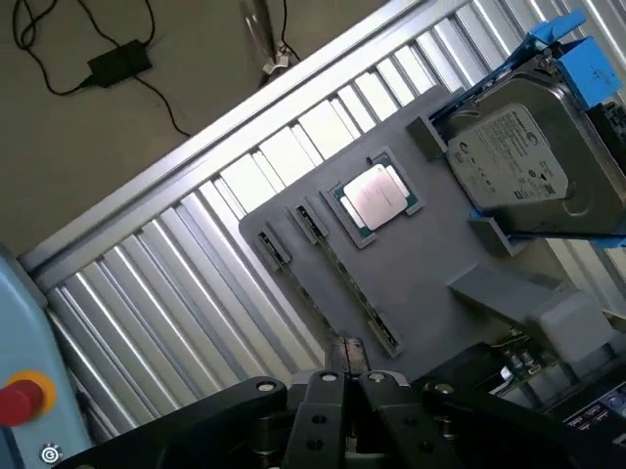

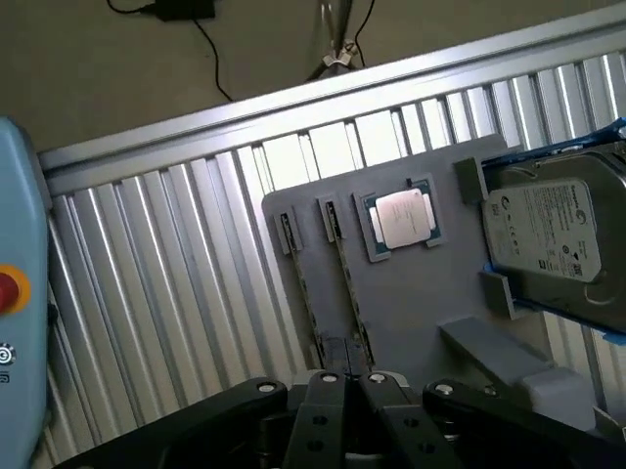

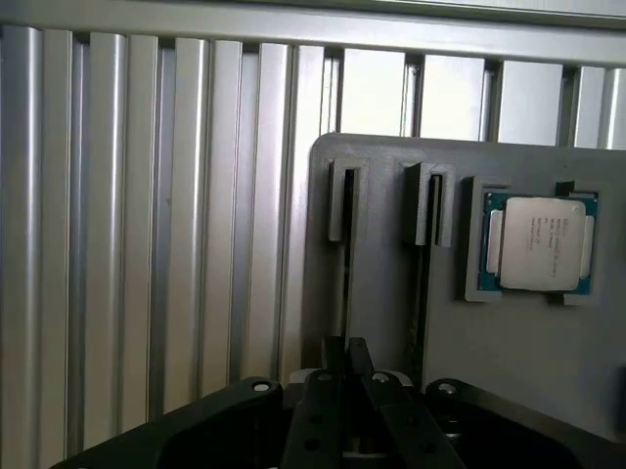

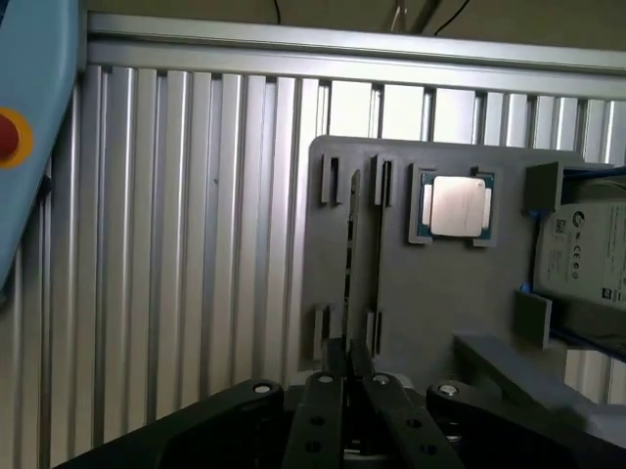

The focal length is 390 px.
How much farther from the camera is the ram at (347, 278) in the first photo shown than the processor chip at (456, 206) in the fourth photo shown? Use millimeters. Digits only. 48
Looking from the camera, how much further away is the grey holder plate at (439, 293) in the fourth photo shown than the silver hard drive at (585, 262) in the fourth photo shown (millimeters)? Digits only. 53
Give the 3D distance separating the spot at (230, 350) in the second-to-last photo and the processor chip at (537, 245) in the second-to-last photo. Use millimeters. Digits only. 154
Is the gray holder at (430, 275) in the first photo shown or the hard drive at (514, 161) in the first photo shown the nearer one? hard drive
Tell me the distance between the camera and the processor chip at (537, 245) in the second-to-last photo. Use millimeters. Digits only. 173
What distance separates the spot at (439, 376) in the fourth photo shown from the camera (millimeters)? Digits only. 294
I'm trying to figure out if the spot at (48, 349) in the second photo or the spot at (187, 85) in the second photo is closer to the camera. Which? spot at (48, 349) in the second photo
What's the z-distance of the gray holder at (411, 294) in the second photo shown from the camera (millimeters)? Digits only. 323
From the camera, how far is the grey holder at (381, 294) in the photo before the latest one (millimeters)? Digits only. 187
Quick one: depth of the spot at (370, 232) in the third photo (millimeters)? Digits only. 185
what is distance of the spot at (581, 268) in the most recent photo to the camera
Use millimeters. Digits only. 240
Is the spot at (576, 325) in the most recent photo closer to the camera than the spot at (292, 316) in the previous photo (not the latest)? nope
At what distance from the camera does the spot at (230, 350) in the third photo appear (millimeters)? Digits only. 192
